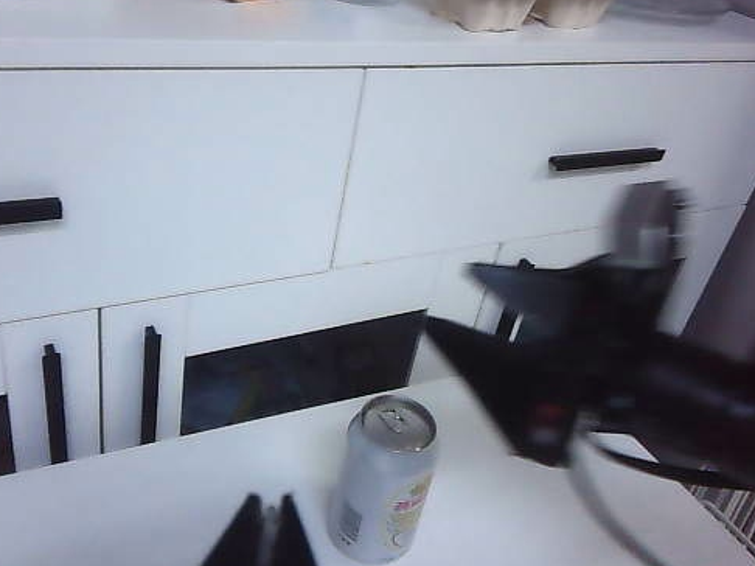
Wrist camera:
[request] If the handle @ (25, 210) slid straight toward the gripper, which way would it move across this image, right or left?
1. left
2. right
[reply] 2
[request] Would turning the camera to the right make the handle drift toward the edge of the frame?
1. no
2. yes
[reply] 2
